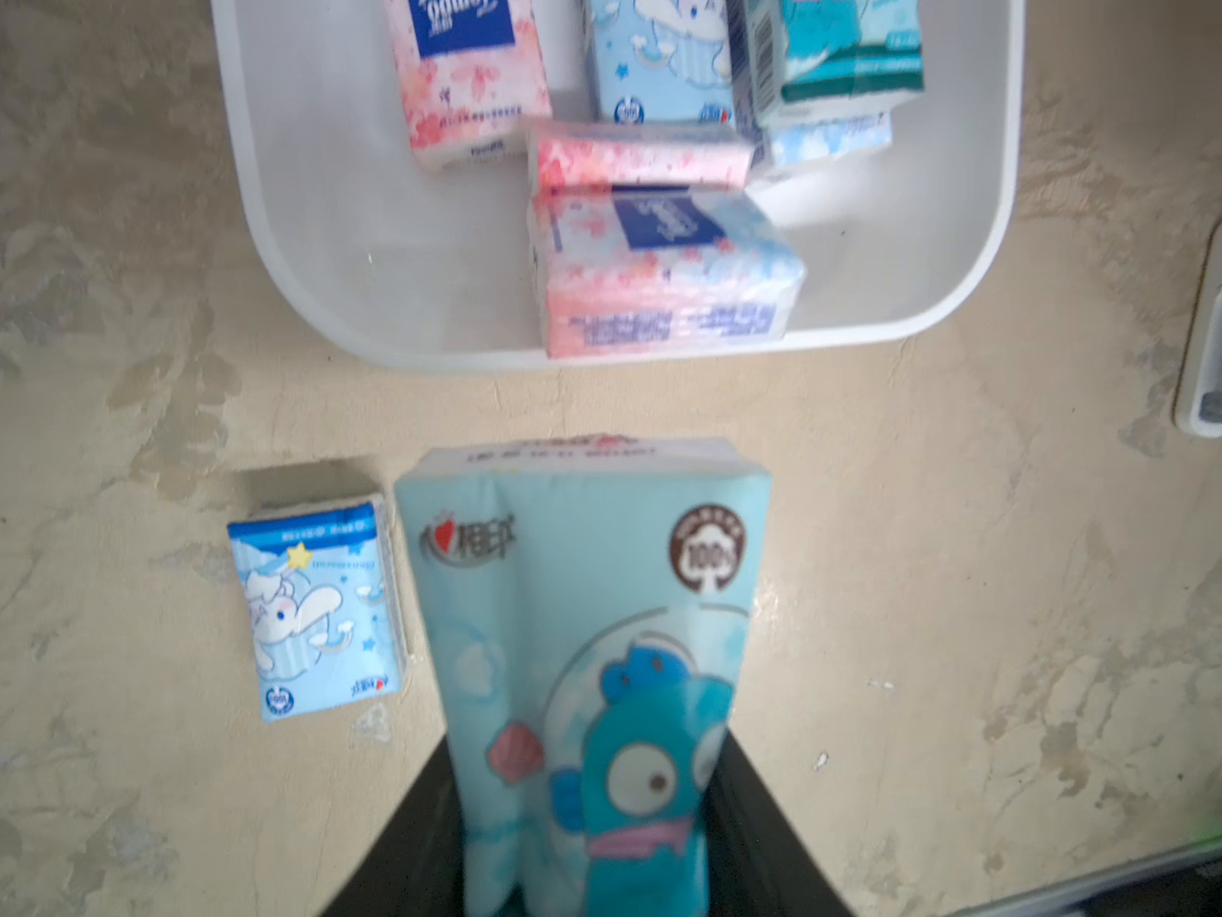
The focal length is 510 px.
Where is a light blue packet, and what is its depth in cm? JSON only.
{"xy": [311, 558], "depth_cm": 18.7}
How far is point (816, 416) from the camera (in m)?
0.240
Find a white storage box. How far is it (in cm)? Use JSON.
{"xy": [393, 250], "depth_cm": 20.4}
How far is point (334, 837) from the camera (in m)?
0.231
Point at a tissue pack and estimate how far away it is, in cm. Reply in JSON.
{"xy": [586, 549], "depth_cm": 6.7}
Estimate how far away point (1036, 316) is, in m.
0.252
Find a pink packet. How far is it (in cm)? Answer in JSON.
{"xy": [464, 46], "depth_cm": 17.1}
